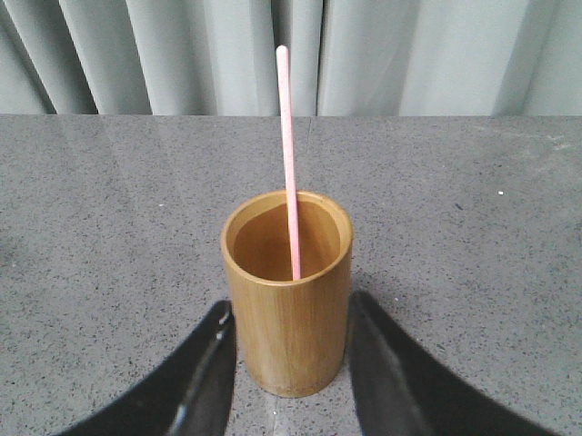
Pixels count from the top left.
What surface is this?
A speckled grey surface
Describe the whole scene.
A tan, open-topped cup sits on a speckled grey surface, with a thin pink stick standing in it. Pale grey vertical panels or folds run along the back. Two dark, blurry gripper fingers reach in from the bottom edge.
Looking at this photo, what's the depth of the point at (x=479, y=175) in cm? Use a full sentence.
From the viewpoint of this photo, the point at (x=479, y=175) is 51cm away.
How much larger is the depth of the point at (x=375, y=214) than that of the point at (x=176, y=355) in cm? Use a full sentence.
Seen from the camera, the point at (x=375, y=214) lies further off than the point at (x=176, y=355) by about 39cm.
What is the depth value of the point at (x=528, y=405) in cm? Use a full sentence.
The range from the camera to the point at (x=528, y=405) is 31cm.
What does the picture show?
A tan cylindrical cup stands on a speckled grey surface with a thin pink stick in it, in front of a gripper's dark, blurry fingers.
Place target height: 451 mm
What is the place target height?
The place target height is 451 mm.
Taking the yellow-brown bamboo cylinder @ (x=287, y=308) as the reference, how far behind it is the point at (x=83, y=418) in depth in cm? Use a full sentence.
The camera's distance to the point at (x=83, y=418) is greater than its distance to the yellow-brown bamboo cylinder @ (x=287, y=308) by 7cm.
